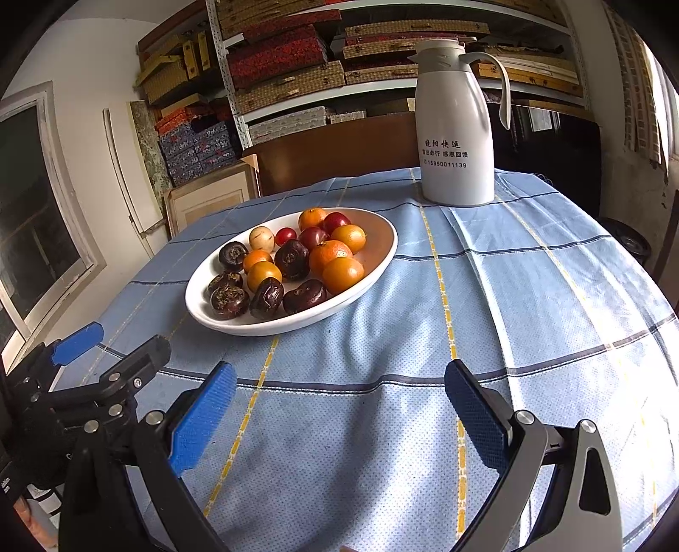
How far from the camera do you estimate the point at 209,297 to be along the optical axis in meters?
0.290

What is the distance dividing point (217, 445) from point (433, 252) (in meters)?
0.296

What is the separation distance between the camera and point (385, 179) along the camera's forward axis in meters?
0.571

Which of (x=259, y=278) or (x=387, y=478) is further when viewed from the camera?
(x=259, y=278)

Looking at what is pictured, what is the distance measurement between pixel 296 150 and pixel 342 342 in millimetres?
1157

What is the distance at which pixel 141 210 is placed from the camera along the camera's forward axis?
3.704 ft

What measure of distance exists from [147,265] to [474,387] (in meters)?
0.657

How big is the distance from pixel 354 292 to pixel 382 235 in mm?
120

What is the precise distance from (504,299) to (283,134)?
1263 millimetres

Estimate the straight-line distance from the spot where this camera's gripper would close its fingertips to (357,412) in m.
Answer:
0.059

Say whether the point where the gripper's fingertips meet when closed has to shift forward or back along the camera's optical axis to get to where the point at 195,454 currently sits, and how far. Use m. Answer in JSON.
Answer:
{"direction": "back", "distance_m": 0.063}

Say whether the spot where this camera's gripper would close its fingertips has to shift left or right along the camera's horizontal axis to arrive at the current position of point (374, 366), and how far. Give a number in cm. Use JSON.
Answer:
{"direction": "right", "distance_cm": 2.4}

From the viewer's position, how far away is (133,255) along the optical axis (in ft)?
3.587

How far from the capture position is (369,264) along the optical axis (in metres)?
0.283

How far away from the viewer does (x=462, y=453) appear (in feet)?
0.399

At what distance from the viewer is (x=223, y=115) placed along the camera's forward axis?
1.146 metres

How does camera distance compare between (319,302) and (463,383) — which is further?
(319,302)

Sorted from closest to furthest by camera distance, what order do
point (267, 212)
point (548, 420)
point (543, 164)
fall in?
point (548, 420)
point (267, 212)
point (543, 164)

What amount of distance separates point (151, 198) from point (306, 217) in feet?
4.694

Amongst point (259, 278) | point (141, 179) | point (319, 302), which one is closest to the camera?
point (319, 302)

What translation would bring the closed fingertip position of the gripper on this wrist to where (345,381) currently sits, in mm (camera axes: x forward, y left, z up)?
(58, -2, -33)

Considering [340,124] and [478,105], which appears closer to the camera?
[478,105]

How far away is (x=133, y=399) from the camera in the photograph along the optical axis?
84 millimetres

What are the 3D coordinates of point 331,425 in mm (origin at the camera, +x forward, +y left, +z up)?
(159, 6, -92)

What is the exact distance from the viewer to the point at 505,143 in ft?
2.940

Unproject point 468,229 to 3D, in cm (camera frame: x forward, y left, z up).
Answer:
(32.7, -17.6, 8.3)

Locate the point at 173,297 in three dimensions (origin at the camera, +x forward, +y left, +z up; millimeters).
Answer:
(350, 263, -12)
